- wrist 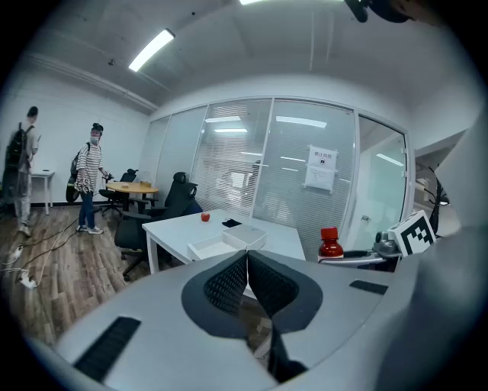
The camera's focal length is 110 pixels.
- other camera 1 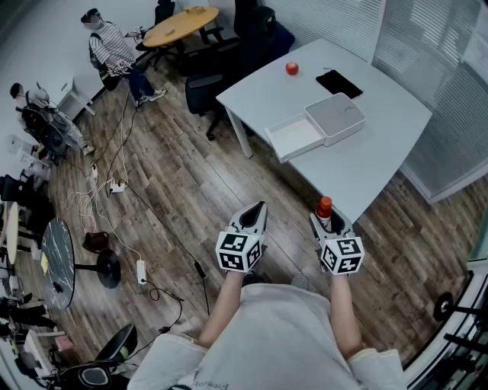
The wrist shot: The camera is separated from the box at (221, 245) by 0.60 meters.
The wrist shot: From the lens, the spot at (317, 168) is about 1.15 meters away.
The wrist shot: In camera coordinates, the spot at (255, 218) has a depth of 1.37 meters.
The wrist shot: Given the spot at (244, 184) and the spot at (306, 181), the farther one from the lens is the spot at (244, 184).
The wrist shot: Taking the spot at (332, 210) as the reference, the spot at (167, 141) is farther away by 0.78 meters.
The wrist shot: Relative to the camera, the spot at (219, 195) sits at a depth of 1.51 meters.
